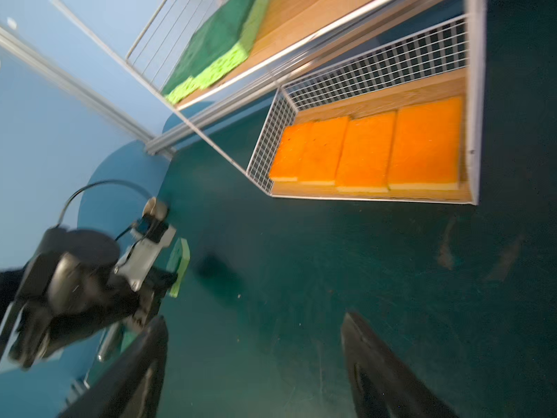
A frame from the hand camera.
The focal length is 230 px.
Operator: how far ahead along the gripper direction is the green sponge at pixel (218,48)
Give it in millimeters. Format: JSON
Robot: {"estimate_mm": 197}
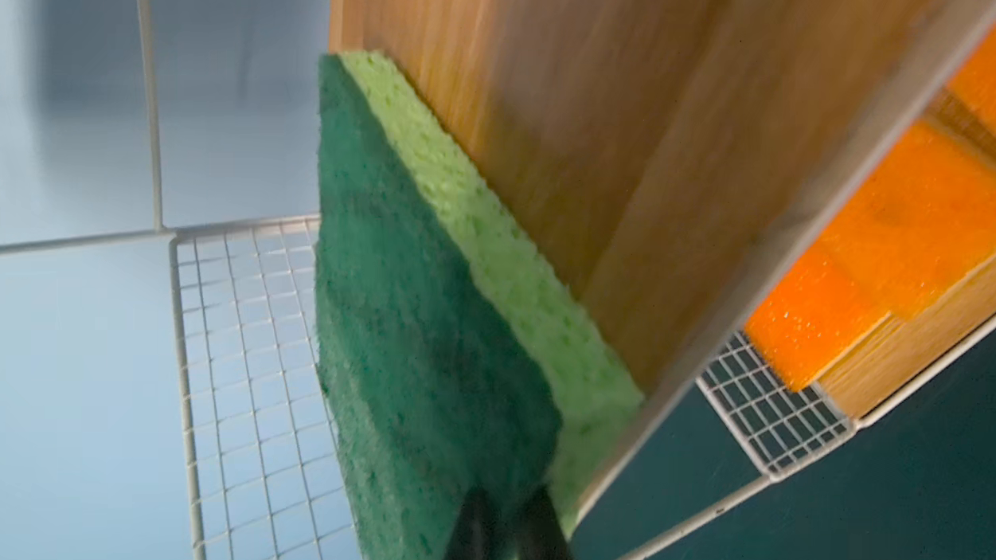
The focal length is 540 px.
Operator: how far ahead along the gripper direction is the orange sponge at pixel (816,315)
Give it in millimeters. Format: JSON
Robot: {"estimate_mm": 168}
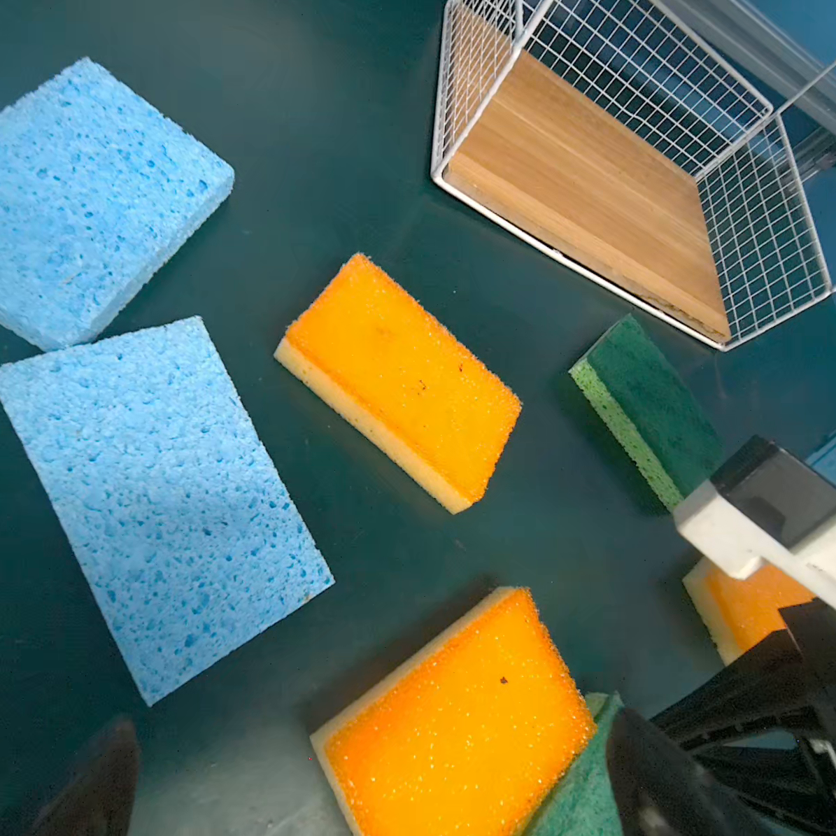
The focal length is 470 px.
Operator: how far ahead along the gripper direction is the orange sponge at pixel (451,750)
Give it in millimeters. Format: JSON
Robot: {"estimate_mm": 48}
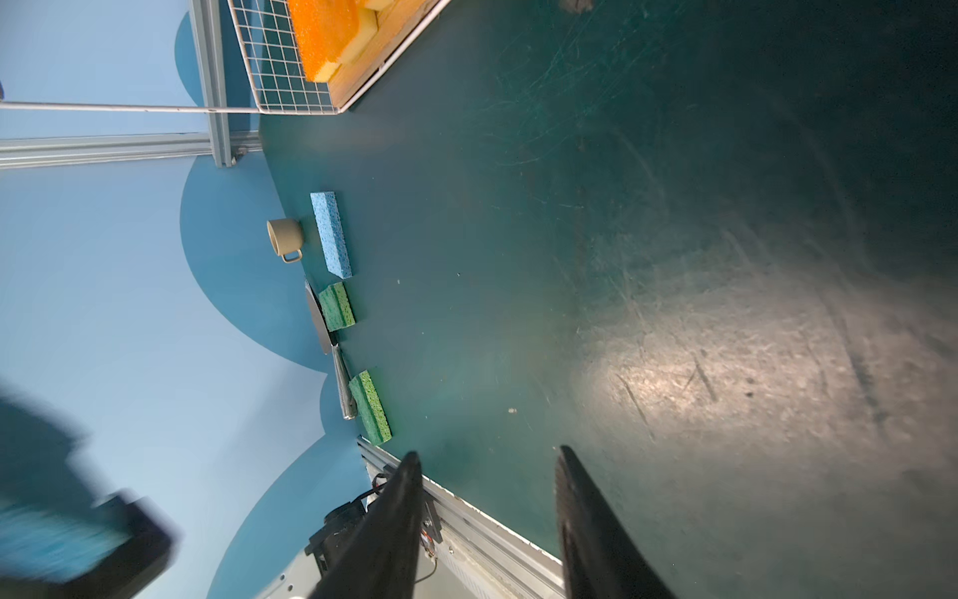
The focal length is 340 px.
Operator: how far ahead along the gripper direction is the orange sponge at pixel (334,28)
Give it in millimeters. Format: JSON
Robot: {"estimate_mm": 265}
